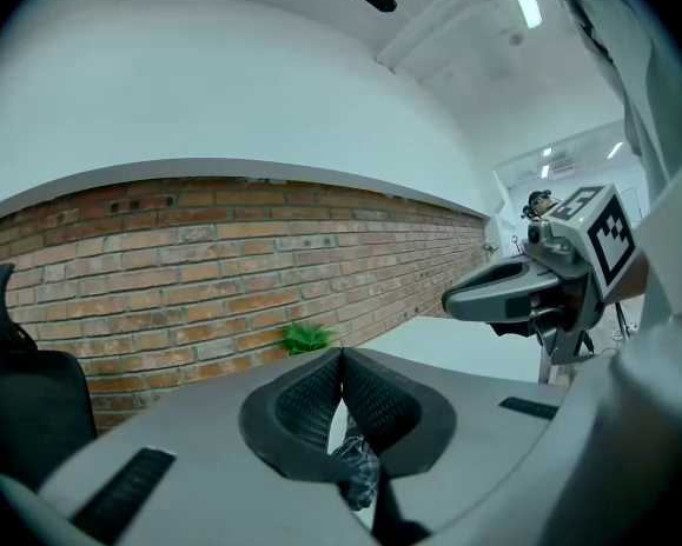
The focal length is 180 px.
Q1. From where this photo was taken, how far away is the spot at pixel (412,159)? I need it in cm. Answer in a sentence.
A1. From the viewpoint of this photo, the spot at pixel (412,159) is 88 centimetres away.

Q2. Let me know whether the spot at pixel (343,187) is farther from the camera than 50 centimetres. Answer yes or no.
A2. yes

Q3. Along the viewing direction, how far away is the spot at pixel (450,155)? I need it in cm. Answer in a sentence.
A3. Along the camera's viewing axis, the spot at pixel (450,155) is 124 centimetres out.

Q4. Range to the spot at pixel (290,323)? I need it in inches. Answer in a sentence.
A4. In this image, the depth of the spot at pixel (290,323) is roughly 24 inches.

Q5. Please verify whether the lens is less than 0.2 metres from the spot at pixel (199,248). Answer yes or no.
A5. no

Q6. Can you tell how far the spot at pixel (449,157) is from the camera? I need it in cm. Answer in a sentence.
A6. The spot at pixel (449,157) sits 122 centimetres from the camera.

